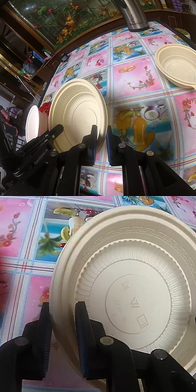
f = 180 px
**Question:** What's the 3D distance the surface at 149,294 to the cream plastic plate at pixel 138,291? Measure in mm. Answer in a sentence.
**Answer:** The direct distance between the surface at 149,294 and the cream plastic plate at pixel 138,291 works out to 13 mm.

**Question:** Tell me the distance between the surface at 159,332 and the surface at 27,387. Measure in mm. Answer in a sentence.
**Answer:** The distance separating the surface at 159,332 and the surface at 27,387 is roughly 136 mm.

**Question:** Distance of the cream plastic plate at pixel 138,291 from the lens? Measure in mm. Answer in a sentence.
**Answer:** Along the camera's viewing axis, the cream plastic plate at pixel 138,291 is 166 mm out.

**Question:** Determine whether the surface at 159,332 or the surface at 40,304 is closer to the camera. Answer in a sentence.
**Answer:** Of the surface at 40,304 and the surface at 159,332, the one nearer the lens is the surface at 159,332.

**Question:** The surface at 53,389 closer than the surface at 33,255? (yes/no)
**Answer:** yes

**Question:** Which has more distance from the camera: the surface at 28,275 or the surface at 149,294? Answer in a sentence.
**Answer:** Checking the surface at 149,294 against the surface at 28,275, the farther from the camera turns out to be the surface at 28,275.

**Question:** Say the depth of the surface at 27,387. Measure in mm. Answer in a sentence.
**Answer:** From the look of it, the surface at 27,387 is 147 mm from the camera.

